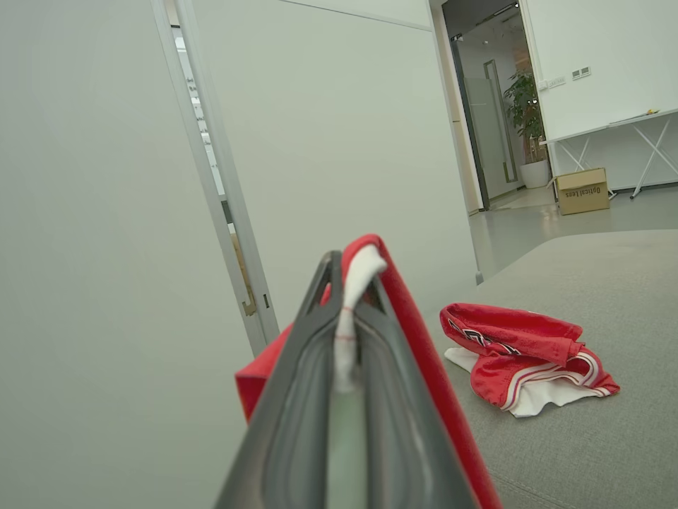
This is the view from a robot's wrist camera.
Question: Depth to pixel (401,254), please.
Options: 477mm | 741mm | 307mm | 1151mm
Answer: 1151mm

Question: Looking at this photo, what's the depth of pixel (459,17)?
Options: 1987mm | 4176mm
Answer: 4176mm

Question: Tell me which of pixel (595,206) and pixel (493,359) is more distant from the lens.
Options: pixel (595,206) | pixel (493,359)
Answer: pixel (595,206)

